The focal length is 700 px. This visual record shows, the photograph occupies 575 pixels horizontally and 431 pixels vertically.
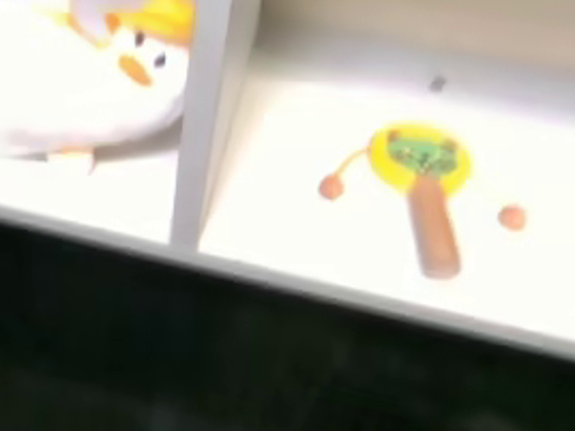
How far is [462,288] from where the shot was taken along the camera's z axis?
1.007ft

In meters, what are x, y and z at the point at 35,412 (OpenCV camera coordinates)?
(-0.121, 0.096, 0.323)

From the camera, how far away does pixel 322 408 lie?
1.147ft

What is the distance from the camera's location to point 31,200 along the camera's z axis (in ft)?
0.959

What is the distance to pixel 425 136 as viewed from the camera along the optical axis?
1.142 feet

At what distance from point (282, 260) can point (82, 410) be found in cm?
12.5

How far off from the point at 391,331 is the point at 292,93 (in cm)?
13.1

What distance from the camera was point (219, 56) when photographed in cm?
22.4

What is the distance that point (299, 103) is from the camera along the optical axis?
1.148 ft

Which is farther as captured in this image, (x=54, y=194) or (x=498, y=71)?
(x=498, y=71)

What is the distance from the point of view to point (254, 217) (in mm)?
309

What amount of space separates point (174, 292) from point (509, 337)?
159 mm

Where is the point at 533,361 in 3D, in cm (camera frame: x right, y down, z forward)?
(11.8, 7.2, 38.4)

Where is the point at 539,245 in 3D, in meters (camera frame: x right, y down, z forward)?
(0.103, 0.012, 0.325)

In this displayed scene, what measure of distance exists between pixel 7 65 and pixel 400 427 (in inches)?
9.63

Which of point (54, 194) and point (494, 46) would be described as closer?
point (54, 194)

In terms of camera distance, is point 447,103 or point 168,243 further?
point 447,103

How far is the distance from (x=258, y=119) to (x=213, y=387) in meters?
0.132

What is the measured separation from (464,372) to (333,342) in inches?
2.54

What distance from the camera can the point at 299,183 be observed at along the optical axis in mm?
324

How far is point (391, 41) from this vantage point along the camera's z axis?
0.383 m
